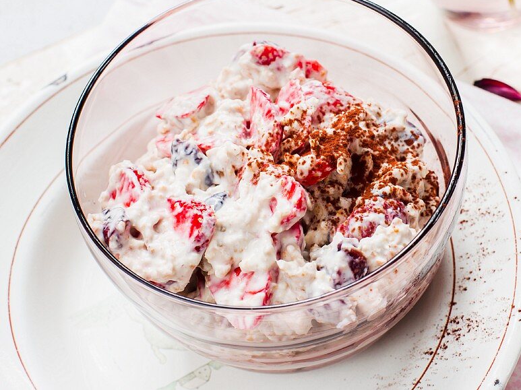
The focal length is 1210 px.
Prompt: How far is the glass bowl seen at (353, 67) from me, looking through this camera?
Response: 47.6 cm

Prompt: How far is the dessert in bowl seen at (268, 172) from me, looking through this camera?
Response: 39.1 cm

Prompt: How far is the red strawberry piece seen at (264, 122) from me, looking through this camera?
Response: 41.4 cm

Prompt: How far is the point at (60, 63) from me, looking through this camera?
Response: 54.3 cm

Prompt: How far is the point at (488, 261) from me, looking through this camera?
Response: 43.3 cm

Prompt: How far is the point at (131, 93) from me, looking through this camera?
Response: 45.6 cm

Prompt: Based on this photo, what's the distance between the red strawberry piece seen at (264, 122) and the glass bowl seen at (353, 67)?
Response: 7.3 cm

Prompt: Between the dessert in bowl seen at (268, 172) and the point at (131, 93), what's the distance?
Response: 9.1 cm

